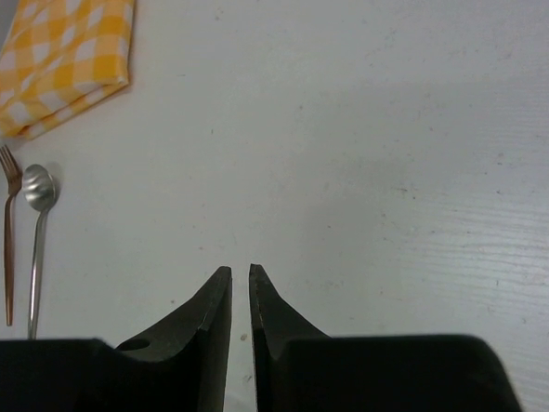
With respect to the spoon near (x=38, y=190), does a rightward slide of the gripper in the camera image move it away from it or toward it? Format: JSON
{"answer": "away from it"}
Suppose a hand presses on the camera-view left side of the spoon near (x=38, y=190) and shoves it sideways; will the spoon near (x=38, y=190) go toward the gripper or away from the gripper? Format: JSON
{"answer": "toward the gripper"}
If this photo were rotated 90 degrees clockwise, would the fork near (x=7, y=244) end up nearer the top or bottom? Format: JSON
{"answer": "top"}
